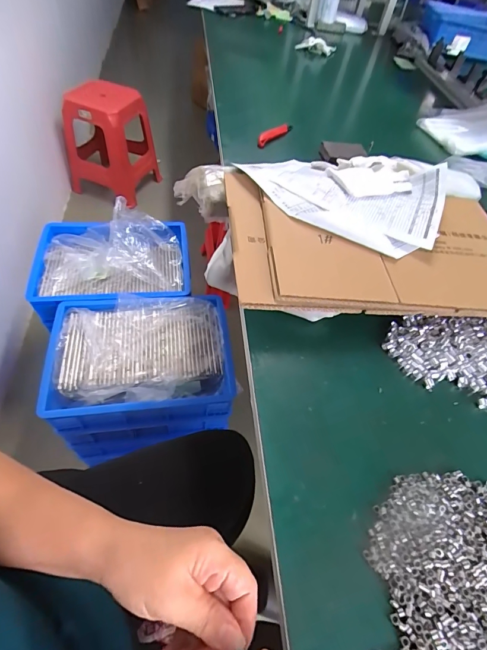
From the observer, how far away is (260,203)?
52.5 centimetres

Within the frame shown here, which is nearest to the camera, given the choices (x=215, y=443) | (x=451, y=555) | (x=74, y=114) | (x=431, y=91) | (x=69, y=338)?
(x=451, y=555)

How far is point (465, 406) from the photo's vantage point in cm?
44.2

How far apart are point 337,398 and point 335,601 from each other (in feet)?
0.649

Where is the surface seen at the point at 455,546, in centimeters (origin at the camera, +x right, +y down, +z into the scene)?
(20.5, 21.4, 33.2)

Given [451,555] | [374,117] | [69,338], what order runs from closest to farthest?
[451,555], [69,338], [374,117]

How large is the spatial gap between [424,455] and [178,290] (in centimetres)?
70.2

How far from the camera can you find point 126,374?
77.5 centimetres

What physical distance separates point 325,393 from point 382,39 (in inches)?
63.10

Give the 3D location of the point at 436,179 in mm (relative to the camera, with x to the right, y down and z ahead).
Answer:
(328, -247, 586)

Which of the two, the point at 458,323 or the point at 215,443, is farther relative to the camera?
the point at 215,443

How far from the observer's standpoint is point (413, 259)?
1.666ft

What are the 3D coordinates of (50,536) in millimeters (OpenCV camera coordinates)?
(-150, 164, 267)

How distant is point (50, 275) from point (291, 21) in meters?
1.307

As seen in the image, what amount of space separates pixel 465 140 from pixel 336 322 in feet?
2.332

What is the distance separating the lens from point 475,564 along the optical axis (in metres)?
0.323

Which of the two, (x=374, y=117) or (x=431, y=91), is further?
(x=374, y=117)

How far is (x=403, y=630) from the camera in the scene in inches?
11.49

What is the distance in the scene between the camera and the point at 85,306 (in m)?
0.879

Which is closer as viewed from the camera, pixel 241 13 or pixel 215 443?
pixel 215 443

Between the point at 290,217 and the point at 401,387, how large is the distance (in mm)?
283

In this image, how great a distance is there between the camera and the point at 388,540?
33.0 centimetres

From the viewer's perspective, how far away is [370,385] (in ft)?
1.445
